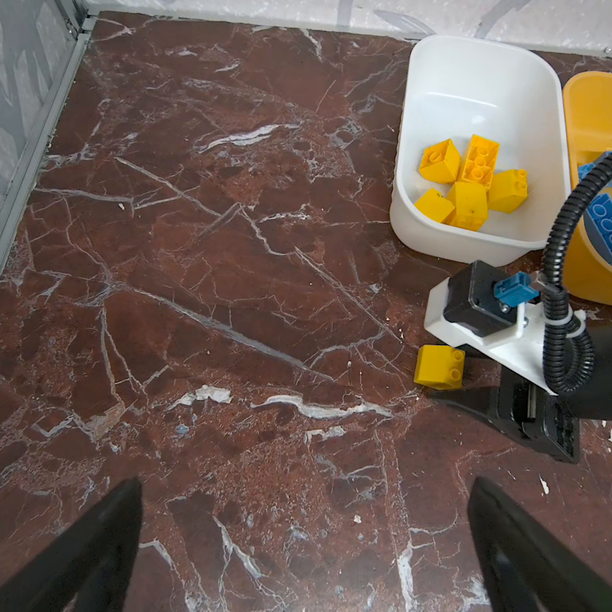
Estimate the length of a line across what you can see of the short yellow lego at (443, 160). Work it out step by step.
Real span ≈ 4.2 cm
Opposite edges: (423, 155), (459, 165)
Apparent span = √((459 - 423)² + (165 - 155)²) = 37 px
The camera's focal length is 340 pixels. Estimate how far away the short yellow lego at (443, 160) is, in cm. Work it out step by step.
Distance = focal length · real span / apparent span = 340 · 4.2 / 37 = 38.6 cm
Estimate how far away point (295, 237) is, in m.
0.365
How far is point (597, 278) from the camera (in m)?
0.310
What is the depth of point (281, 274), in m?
0.351
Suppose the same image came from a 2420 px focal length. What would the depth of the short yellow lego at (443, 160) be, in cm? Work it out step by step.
Distance = focal length · real span / apparent span = 2420 · 4.2 / 37 = 274.7 cm
